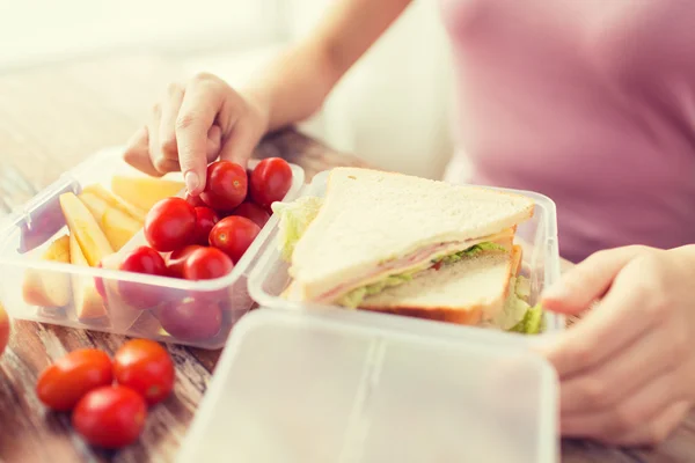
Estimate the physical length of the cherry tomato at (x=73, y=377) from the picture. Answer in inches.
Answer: 1.4
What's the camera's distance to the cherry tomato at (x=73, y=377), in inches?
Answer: 18.2
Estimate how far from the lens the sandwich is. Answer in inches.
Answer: 19.7
